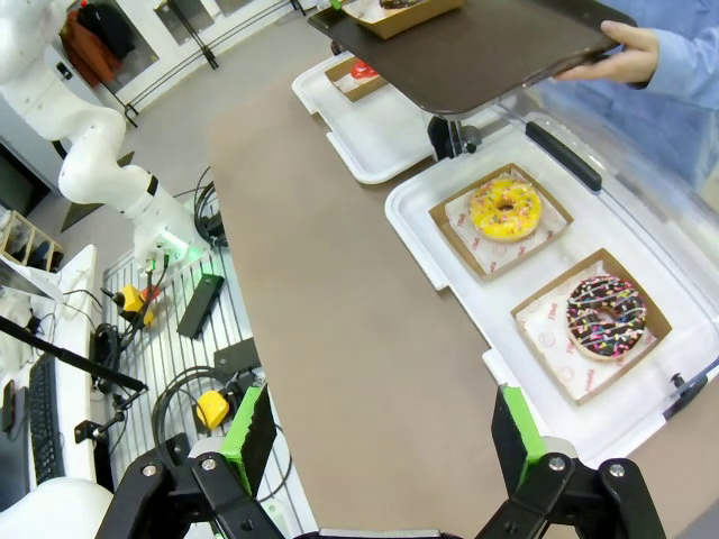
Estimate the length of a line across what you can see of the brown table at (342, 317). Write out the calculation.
Physical size ~ 25.3 cm
Endpoints: (258, 346), (431, 288)
Size in pixels = sqrt((431 - 258)**2 + (346 - 288)**2) = 182 px
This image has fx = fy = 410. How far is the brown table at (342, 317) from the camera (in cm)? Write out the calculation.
Distance = focal length * physical size / size in pixels = 410 * 25.3 / 182 = 57.0 cm
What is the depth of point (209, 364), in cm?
75.9
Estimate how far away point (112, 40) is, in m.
3.084
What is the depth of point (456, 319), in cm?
47.9
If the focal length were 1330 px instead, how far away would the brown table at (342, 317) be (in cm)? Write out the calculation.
Distance = focal length * physical size / size in pixels = 1330 * 25.3 / 182 = 184.9 cm
